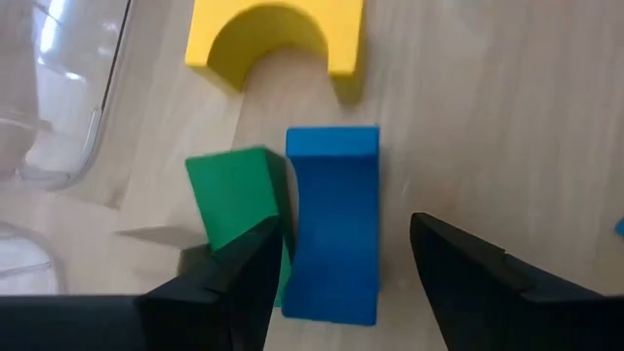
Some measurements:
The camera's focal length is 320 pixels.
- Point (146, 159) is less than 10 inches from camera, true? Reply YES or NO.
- YES.
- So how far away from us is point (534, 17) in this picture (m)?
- Roughly 0.118 meters.
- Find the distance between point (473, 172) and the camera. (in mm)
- Roughly 118 millimeters.
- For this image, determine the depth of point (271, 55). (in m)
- Roughly 0.136 meters.
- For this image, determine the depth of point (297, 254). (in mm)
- Roughly 106 millimeters.
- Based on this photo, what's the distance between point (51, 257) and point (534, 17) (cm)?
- Roughly 23.3 centimeters.
